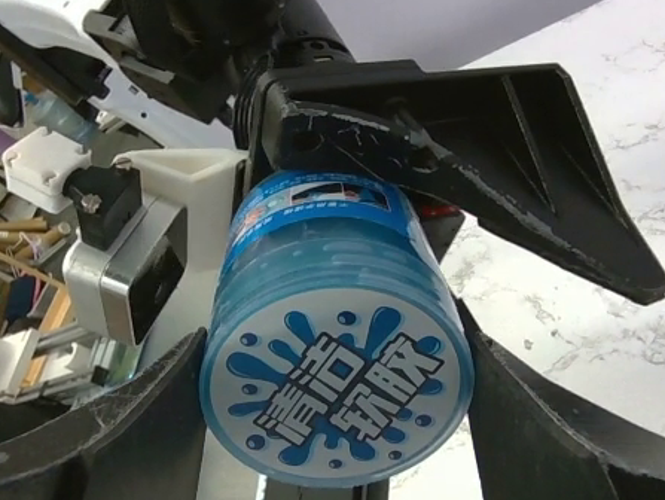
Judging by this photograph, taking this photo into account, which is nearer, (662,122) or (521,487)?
(521,487)

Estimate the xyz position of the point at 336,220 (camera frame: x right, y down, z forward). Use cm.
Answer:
(0.1, -0.7, 14.0)

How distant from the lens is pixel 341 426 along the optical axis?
131 millimetres

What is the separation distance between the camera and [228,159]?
0.21 metres

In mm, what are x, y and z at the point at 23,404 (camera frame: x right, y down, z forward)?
(-534, 266, 1005)

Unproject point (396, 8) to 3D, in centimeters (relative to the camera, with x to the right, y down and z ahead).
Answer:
(8.6, -32.3, 78.3)

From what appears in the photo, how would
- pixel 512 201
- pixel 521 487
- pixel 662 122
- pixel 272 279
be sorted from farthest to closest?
pixel 662 122 > pixel 512 201 > pixel 272 279 > pixel 521 487

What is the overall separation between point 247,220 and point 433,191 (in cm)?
5.4

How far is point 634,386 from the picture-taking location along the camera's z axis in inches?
17.25

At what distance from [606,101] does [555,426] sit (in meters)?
0.59

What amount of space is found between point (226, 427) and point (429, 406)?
0.05 m

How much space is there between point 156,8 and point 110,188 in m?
0.08

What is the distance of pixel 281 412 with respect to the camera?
0.13m

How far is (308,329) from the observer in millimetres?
120

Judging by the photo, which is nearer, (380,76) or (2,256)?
(380,76)

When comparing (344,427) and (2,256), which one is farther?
(2,256)

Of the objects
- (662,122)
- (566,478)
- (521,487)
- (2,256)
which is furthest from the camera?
(2,256)

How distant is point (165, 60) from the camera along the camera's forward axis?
26.8 centimetres

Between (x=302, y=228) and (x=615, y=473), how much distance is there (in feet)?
0.29

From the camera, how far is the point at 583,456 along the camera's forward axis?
7.4 cm

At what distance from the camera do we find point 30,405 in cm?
100.2

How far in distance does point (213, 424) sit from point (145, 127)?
0.45 metres

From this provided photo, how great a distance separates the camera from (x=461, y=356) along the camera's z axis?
0.409ft
